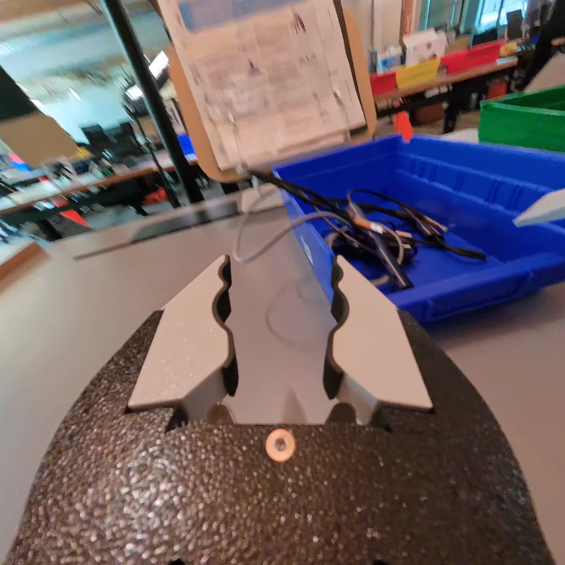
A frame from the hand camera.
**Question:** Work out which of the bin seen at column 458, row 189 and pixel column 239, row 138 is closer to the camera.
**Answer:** The bin seen at column 458, row 189 is nearer.

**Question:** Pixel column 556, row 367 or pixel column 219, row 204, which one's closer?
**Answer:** Pixel column 556, row 367 is the nearer one.

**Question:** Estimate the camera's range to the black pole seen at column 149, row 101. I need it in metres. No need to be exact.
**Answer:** The depth is 0.69 m.

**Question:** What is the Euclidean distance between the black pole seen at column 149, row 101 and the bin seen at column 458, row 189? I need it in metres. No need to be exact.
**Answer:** They're about 0.83 m apart.

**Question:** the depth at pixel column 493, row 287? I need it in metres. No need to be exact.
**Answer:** That's 0.18 m.

